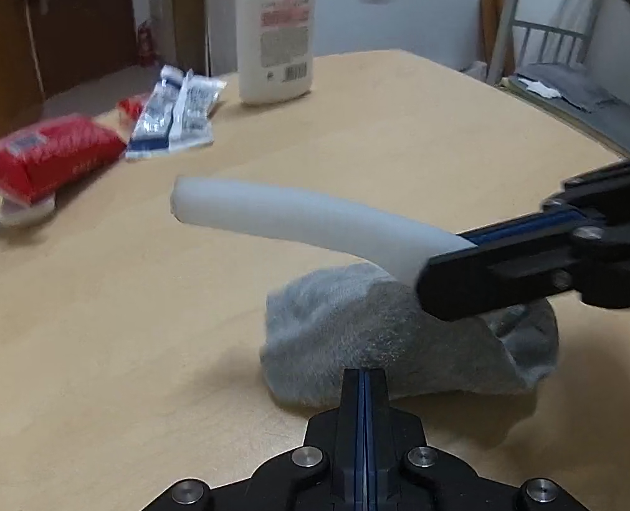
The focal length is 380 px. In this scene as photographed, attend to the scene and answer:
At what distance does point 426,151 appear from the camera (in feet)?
0.959

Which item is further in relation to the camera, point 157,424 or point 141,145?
point 141,145

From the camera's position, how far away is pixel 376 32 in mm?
1623

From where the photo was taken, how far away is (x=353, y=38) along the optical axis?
5.210 ft

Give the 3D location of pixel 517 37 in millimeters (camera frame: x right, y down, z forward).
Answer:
(1085, -1262, 1685)

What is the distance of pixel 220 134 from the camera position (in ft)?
1.032

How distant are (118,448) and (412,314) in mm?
129

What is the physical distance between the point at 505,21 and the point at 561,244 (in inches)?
60.54

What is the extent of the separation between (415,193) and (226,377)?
0.170 metres

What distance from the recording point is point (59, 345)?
0.536 ft

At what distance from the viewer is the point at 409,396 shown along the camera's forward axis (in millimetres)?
145

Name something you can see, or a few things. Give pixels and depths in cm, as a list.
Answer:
- worktop (109, 321): 17.5 cm
- grey cloth (396, 340): 12.2 cm

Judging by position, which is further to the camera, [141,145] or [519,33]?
[519,33]

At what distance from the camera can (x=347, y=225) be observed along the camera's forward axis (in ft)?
0.337

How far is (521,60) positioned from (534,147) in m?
1.917

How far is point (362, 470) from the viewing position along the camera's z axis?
2.94 inches

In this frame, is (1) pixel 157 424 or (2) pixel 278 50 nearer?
(1) pixel 157 424

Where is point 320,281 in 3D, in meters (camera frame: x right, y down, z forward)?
(0.002, 0.010, 0.147)
